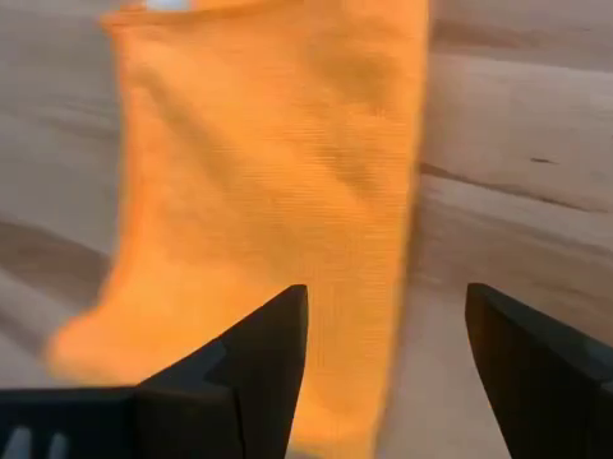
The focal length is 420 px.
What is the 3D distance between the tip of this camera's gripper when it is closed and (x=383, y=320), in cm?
6.5

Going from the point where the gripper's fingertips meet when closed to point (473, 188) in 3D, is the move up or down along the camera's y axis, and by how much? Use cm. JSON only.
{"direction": "up", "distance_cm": 3.4}

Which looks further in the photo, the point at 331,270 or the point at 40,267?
the point at 40,267

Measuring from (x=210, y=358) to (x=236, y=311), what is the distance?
139 mm

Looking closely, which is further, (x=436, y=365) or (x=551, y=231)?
(x=436, y=365)

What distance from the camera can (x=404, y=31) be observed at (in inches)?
6.33

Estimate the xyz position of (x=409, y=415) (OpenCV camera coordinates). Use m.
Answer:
(0.042, 0.076, 0.165)

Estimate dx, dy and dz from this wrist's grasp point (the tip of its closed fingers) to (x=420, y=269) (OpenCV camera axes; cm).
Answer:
(2.3, -0.3, 5.4)

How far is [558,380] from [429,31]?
14.0 cm

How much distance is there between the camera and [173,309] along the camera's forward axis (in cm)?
22.3

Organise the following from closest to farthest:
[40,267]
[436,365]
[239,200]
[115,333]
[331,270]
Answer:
[436,365], [331,270], [239,200], [115,333], [40,267]

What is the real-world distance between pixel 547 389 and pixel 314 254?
0.408 ft

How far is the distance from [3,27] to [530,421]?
14.95 inches

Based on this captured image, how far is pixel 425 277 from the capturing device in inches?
6.32

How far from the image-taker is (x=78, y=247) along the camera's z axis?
0.882 feet

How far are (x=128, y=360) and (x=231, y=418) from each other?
0.659ft

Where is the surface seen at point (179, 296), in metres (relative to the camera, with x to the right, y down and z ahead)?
(-0.065, 0.035, 0.222)

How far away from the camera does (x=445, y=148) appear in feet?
0.510

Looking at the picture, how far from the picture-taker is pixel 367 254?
171 mm

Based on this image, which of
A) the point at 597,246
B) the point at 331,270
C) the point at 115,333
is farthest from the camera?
the point at 115,333

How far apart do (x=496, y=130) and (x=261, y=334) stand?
119 mm

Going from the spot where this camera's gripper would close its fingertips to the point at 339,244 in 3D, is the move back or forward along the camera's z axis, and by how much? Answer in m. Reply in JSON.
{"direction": "forward", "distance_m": 0.070}

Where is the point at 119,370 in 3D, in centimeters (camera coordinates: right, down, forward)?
(-10.1, 7.7, 23.6)

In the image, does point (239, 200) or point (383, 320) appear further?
point (239, 200)

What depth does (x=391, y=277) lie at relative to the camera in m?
0.166

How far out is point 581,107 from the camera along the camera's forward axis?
0.432 feet

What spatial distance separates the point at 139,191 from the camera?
9.27 inches
